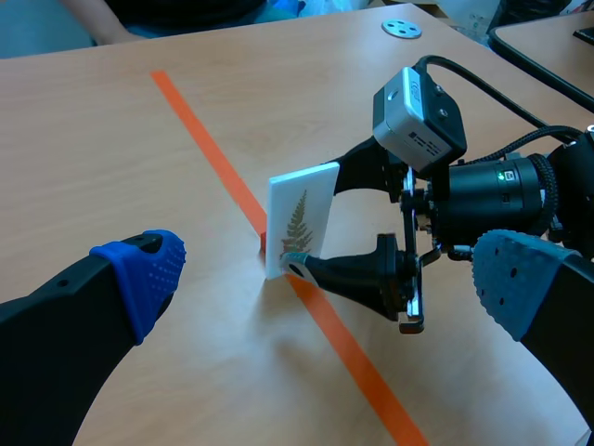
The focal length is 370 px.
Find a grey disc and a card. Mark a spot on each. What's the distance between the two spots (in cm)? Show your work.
Grey disc: pixel (401, 28), depth ≈ 64.5 cm
Card: pixel (300, 195), depth ≈ 24.8 cm
Gap across the image ≈ 38.2 cm
Depth gap = 64.5 − 24.8 = 39.7 cm
Distance = √(gap across the image² + depth gap²) = √(38.2² + 39.7²) = 55.1 cm
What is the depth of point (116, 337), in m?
0.087
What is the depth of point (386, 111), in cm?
18.6
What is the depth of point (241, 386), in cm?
26.4
